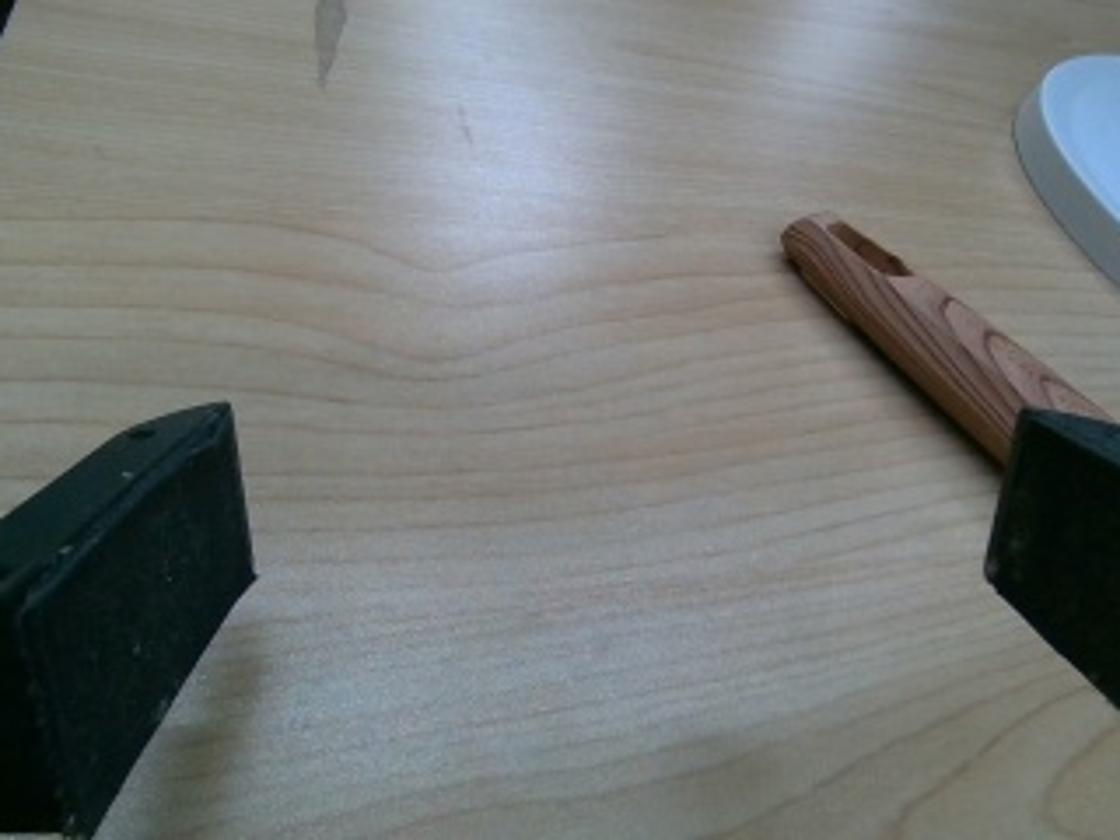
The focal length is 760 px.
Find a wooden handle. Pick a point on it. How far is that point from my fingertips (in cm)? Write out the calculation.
Where the fingertips would meet: at (607, 433), depth ≈ 11.2 cm
Wooden handle: at (978, 376), depth ≈ 15.7 cm
Forward = object depth − fingertip depth = 15.7 − 11.2 = 4.5 cm
Right of the fingertips ≈ 8.1 cm
Down from the fingertips ≈ -1.1 cm
Distance = √(forward² + right² + down²) = √(4.5² + 8.1² + (-1.1)²) = 9.3 cm
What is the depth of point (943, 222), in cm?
21.6
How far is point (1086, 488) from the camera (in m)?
0.069
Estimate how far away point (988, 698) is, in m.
0.126
